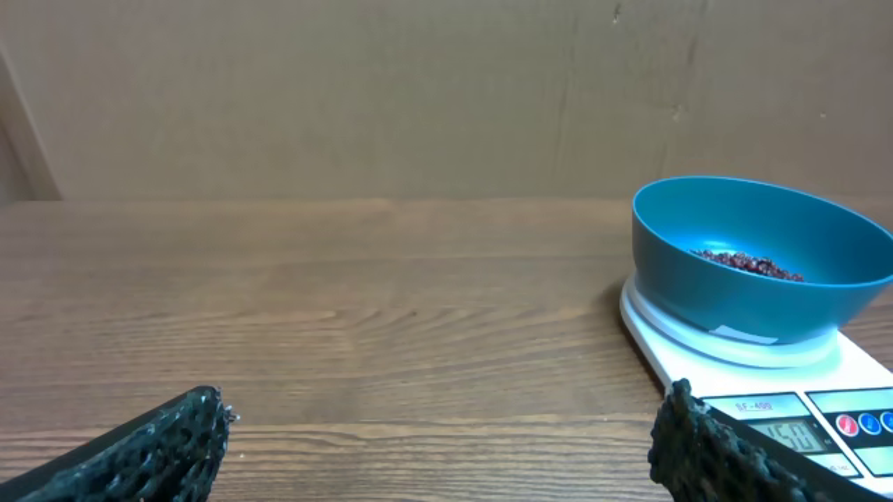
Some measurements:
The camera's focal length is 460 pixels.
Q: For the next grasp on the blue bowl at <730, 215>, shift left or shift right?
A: right
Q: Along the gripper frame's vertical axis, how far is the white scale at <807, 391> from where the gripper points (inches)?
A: 5.5 in down
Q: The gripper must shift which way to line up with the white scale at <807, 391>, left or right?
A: right
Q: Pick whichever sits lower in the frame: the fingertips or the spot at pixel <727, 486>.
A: the spot at pixel <727, 486>
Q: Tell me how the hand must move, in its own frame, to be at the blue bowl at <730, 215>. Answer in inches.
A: 9.8 in right, 2.9 in down, 11.9 in forward
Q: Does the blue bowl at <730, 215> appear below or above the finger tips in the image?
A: above
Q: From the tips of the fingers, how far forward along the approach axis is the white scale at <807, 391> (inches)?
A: 6.0 in
